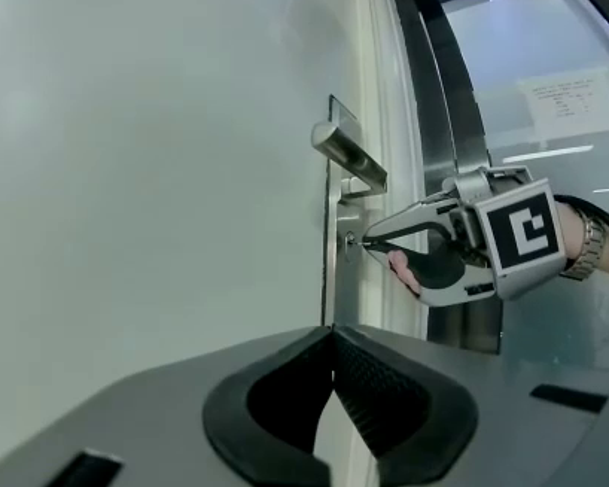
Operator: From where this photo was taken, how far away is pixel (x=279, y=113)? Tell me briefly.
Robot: Pixel (x=279, y=113) sits 8.0 inches from the camera.
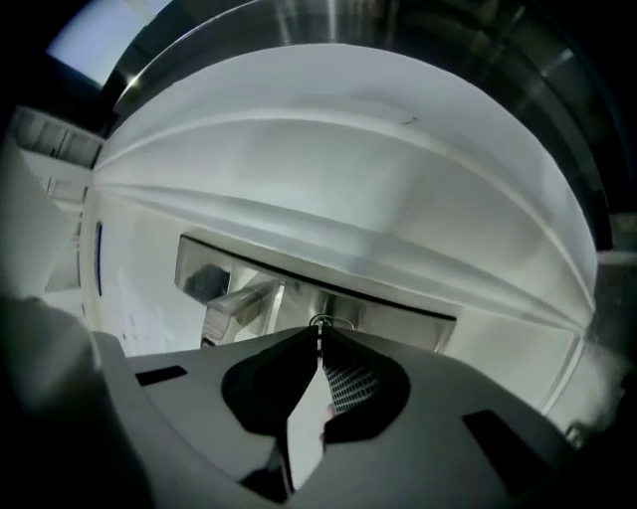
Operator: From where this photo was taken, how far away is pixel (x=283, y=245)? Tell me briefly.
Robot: Pixel (x=283, y=245) sits 4.2 inches from the camera.
